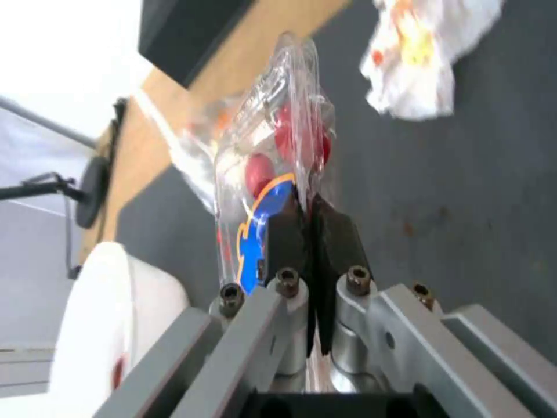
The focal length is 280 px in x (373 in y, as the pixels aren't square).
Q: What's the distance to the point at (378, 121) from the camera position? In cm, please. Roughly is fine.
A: It's roughly 25 centimetres from the lens.
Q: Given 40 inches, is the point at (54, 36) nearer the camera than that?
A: Yes
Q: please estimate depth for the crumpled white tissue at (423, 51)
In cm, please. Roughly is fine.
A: 22 centimetres or so.
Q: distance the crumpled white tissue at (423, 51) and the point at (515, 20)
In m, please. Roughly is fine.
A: I get 0.06 metres.
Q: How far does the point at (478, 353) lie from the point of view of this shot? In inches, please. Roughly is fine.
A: I'd estimate 3 inches.
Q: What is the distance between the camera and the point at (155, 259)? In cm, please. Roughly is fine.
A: Roughly 46 centimetres.
